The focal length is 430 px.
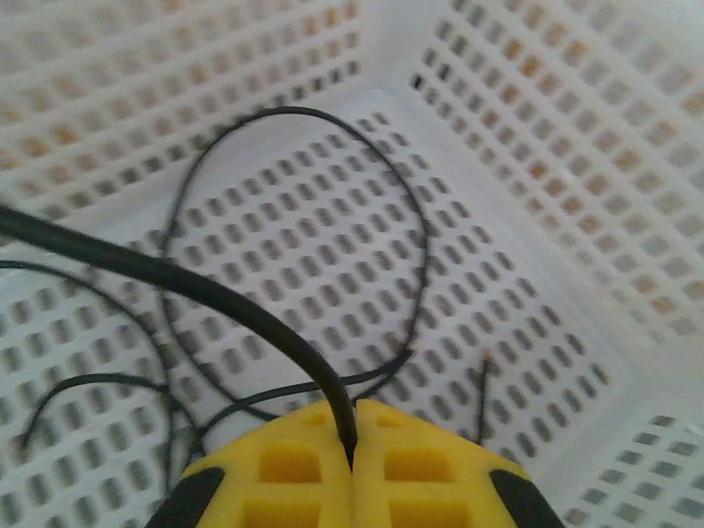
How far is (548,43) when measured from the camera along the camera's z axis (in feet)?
0.52

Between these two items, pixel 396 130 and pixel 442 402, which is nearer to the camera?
pixel 442 402

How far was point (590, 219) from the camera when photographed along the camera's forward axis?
0.572ft

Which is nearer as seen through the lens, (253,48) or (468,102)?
(253,48)

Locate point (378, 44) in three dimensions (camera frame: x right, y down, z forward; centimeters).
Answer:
(1.1, -10.4, 20.5)

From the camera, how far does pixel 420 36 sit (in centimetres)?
19.7

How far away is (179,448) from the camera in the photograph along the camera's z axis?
0.501 ft

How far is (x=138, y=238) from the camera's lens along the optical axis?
0.590 feet

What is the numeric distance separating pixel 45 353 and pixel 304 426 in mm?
135

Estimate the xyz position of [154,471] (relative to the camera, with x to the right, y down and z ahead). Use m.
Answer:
(-0.071, 0.074, 0.150)

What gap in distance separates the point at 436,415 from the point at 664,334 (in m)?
0.10

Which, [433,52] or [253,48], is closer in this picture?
[253,48]

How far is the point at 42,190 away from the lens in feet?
0.54

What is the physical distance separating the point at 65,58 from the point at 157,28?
3.1cm

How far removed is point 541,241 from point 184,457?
0.17m

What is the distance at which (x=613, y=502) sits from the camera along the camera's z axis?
148 millimetres

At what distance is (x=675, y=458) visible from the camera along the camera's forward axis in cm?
14.8

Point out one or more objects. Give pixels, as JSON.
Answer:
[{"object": "black cable", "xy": [220, 292]}]
